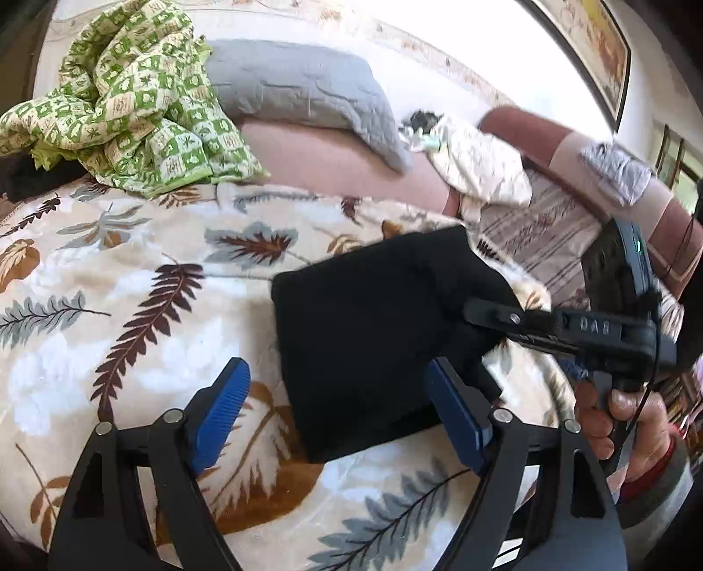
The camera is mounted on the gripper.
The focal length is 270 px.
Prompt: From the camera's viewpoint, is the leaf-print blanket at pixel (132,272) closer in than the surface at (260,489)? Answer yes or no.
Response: no

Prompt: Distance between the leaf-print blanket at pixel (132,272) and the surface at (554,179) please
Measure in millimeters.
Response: 1045

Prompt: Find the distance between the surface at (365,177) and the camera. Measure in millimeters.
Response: 663

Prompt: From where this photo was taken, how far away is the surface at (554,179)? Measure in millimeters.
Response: 607

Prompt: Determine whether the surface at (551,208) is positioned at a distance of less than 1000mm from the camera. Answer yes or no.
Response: yes

